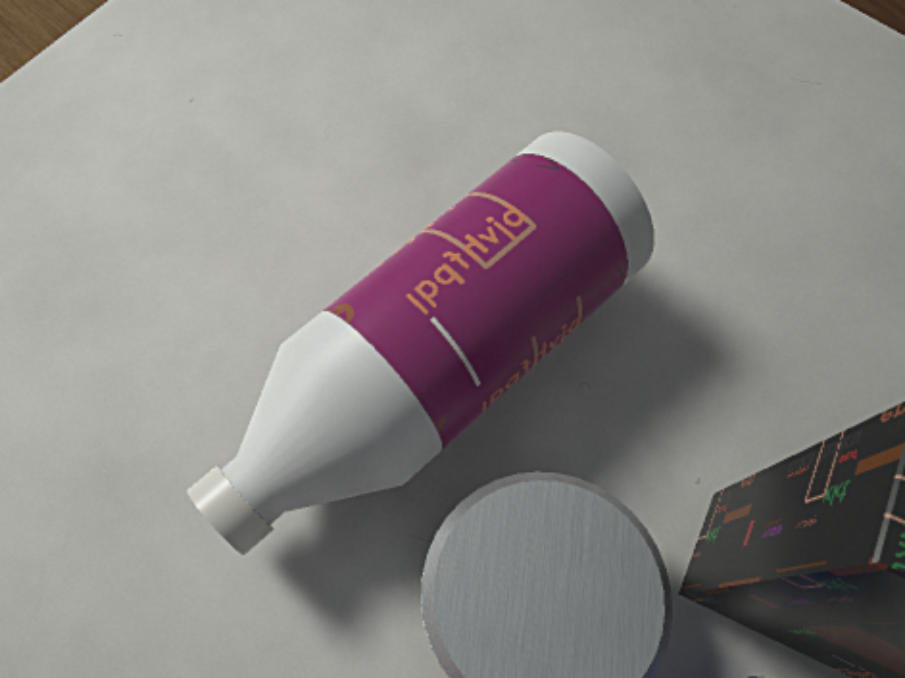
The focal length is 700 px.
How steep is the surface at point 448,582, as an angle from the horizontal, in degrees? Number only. 0
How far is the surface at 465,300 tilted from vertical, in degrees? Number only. 77
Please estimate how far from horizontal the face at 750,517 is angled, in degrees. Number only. 90
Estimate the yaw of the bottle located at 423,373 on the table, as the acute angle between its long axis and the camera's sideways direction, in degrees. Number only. 44
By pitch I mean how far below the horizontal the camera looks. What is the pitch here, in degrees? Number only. 66
